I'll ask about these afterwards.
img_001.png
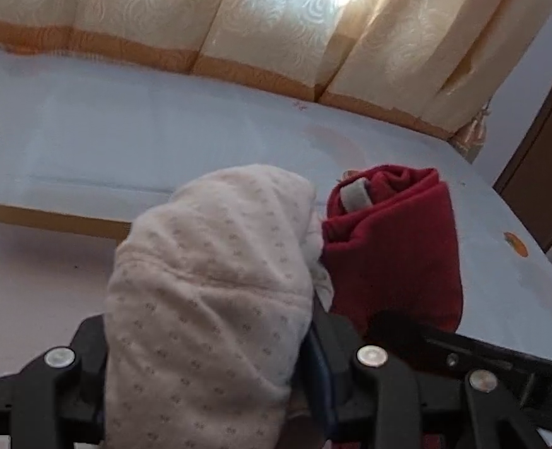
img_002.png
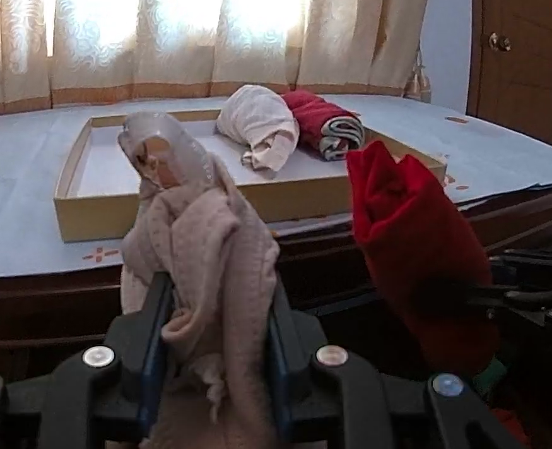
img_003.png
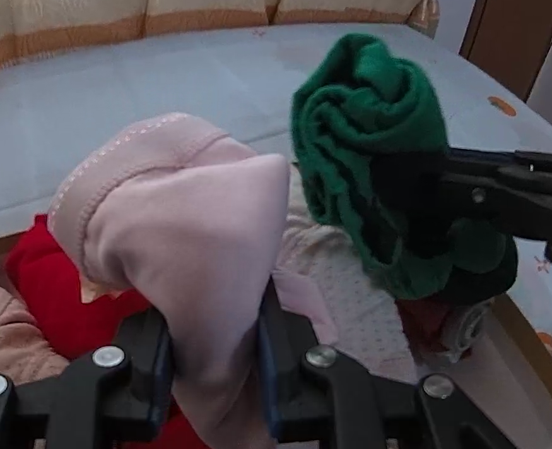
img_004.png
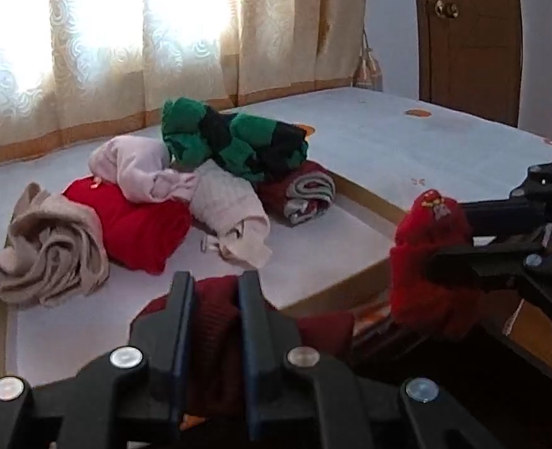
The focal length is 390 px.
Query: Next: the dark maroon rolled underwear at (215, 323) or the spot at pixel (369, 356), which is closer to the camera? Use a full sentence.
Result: The dark maroon rolled underwear at (215, 323) and the spot at pixel (369, 356) differ in depth, and the closer of them is the dark maroon rolled underwear at (215, 323).
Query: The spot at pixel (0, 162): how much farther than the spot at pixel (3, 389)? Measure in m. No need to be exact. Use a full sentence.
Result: Relative to the camera, the spot at pixel (0, 162) is deeper than the spot at pixel (3, 389) by 0.43 m.
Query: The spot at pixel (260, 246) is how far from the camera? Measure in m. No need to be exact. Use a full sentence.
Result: From the viewpoint of this photo, the spot at pixel (260, 246) is 0.27 m away.
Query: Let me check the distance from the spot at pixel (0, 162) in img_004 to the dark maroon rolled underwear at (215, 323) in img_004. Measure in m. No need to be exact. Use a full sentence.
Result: The 3D distance between the spot at pixel (0, 162) in img_004 and the dark maroon rolled underwear at (215, 323) in img_004 comes to 0.58 m.
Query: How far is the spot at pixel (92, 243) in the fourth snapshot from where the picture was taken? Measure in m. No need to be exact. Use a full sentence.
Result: The spot at pixel (92, 243) in the fourth snapshot appears at a camera distance of 0.23 m.
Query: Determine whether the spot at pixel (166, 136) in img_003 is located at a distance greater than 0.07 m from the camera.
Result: yes
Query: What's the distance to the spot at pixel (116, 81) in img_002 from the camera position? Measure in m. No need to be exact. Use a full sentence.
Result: The picture puts the spot at pixel (116, 81) in img_002 at a depth of 0.60 m.
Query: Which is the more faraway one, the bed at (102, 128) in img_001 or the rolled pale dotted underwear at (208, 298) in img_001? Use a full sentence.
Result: Measured from the camera, the farther of the bed at (102, 128) in img_001 and the rolled pale dotted underwear at (208, 298) in img_001 is the bed.
